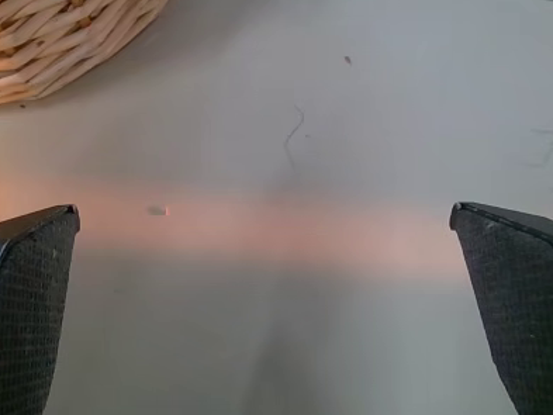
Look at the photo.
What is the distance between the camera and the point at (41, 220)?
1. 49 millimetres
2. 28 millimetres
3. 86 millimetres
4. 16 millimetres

3

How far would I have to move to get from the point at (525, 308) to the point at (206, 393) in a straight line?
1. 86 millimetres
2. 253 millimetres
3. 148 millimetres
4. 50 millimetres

1

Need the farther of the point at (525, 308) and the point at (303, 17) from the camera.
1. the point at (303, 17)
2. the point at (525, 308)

1

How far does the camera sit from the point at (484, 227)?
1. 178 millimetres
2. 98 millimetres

2

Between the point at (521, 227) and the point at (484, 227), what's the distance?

11 millimetres

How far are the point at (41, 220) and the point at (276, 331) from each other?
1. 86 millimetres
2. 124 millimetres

1

